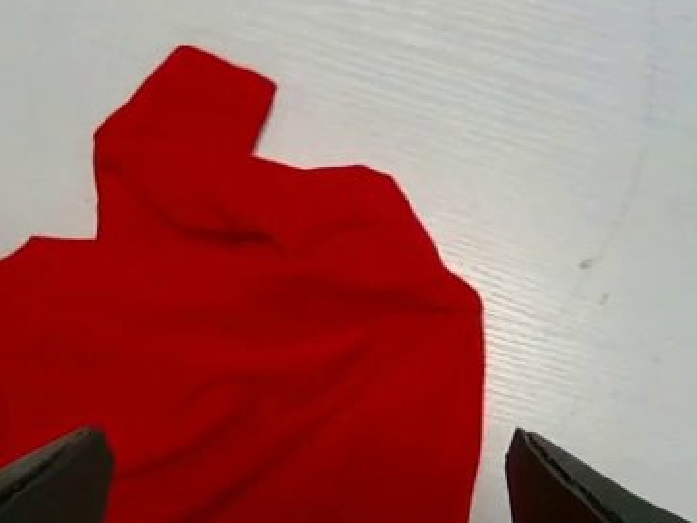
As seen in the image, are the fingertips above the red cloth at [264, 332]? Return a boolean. False
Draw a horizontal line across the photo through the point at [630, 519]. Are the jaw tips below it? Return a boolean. False
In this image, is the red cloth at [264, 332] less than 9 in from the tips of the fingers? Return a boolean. True
